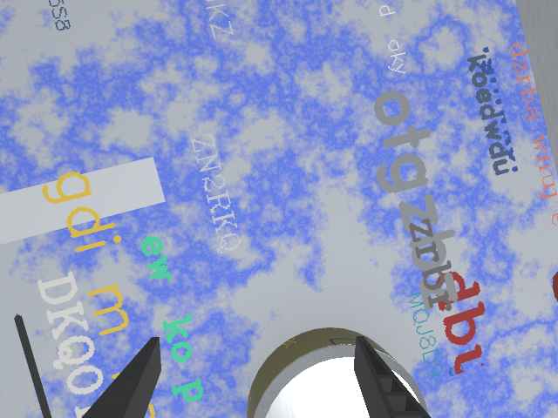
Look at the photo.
Question: Before approaching point (261, 119), how far must I move horizontally and vertically to be lined up?
Answer: Shift 2 mm right and 80 mm up.

Question: Before approaching point (101, 212), how far must I move horizontally and vertically to be lined up?
Answer: Shift 78 mm left and 37 mm up.

Question: Before approaching point (52, 273), how far must I move horizontally and vertically to be lined up?
Answer: Shift 101 mm left and 8 mm up.

Question: Robot, how far forward along the approach axis is point (101, 212) from your fingertips?
Answer: Estimated 66 mm.

